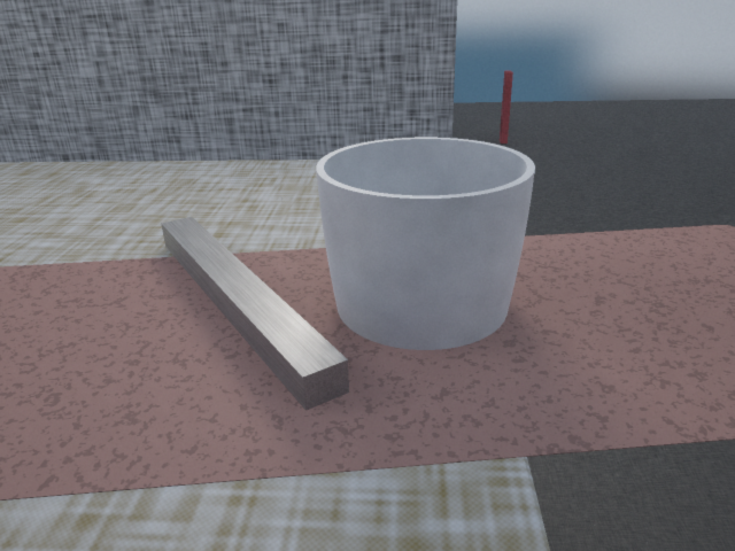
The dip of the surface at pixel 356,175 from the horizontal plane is 87°.
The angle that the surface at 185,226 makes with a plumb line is 90°.
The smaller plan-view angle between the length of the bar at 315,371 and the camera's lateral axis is 57°.
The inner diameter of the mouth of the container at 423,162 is 11.3 cm.
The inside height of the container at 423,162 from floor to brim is 8.8 cm.
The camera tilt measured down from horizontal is 27°.
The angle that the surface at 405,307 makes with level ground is 84°.
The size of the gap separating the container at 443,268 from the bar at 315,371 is 2.9 cm.
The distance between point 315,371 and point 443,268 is 8.2 cm.
